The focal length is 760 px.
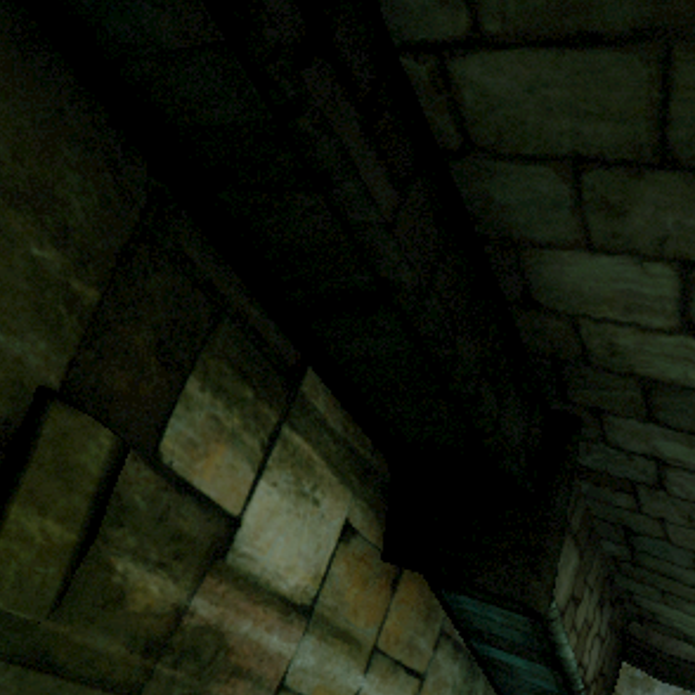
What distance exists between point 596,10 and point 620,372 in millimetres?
1591

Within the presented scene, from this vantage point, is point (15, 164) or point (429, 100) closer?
point (15, 164)

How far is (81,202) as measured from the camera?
2043 mm

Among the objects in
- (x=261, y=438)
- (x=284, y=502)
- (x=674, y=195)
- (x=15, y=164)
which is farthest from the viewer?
(x=284, y=502)

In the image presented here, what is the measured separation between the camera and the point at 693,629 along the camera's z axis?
607 cm

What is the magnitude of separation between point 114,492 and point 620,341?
1.82 m

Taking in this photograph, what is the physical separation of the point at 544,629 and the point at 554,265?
253cm

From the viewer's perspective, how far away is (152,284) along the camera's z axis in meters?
2.32

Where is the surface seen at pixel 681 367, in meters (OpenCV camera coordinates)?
(1.10, 0.09, 2.87)

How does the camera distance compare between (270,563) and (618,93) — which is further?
(270,563)

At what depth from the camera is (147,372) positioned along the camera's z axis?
7.68 ft

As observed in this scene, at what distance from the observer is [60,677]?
214 centimetres

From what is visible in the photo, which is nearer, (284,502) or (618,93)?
(618,93)

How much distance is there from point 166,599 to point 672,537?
302 cm

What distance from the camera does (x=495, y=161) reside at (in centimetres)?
233

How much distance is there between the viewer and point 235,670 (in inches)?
118

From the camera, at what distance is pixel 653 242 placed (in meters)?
2.35

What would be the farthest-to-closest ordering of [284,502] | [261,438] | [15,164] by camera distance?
1. [284,502]
2. [261,438]
3. [15,164]

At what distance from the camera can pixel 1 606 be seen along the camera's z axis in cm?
186

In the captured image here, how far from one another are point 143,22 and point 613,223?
54.4 inches

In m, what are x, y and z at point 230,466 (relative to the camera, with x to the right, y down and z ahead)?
(-0.45, 0.45, 2.79)

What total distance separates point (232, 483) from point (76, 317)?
3.33 feet

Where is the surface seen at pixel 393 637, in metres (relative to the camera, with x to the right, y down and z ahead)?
(0.25, 1.69, 4.35)
